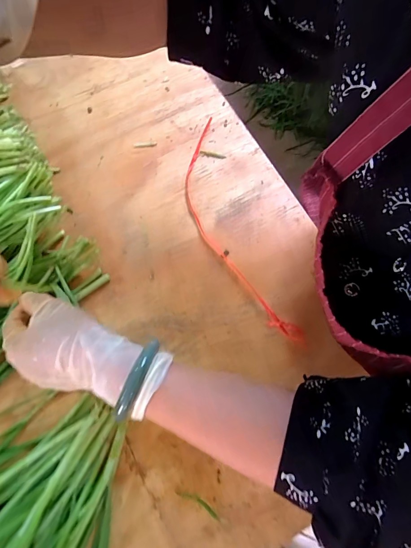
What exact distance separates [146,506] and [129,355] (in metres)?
0.178

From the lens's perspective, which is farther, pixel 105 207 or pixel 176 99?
pixel 176 99

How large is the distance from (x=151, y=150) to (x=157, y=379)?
306mm

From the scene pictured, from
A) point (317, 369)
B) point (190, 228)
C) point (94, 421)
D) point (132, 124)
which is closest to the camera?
point (94, 421)

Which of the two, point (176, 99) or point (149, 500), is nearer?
point (149, 500)

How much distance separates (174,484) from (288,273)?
0.252m

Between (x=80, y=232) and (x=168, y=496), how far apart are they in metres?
0.297

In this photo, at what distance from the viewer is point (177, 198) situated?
0.401 meters

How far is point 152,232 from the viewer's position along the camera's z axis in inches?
15.20

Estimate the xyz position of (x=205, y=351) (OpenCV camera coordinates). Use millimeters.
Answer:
(0, 84, 349)

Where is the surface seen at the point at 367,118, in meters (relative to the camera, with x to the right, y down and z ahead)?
(0.098, -0.094, 0.194)

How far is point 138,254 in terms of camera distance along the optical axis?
378 mm

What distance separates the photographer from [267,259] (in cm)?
38.3

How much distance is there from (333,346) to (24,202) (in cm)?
35.2

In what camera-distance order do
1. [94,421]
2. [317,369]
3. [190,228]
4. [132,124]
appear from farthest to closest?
[132,124]
[190,228]
[317,369]
[94,421]

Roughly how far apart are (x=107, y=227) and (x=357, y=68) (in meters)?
0.296

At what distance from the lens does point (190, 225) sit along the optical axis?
391 millimetres

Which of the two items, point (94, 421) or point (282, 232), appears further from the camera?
point (282, 232)

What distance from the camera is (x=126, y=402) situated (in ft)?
0.759

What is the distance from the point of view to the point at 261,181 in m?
0.412

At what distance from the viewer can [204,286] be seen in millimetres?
373

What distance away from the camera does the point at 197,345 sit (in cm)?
35.2

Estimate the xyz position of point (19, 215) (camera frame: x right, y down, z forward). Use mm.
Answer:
(-181, -57, 313)
